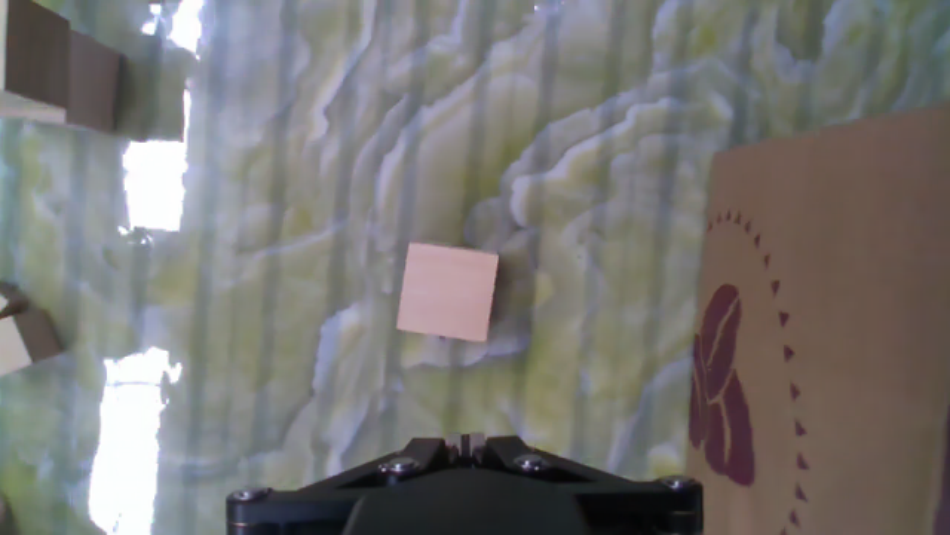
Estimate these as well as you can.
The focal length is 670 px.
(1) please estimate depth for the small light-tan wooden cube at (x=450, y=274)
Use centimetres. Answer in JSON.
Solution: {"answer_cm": 36.7}
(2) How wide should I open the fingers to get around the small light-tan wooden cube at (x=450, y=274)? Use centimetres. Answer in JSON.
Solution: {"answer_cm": 5.0}
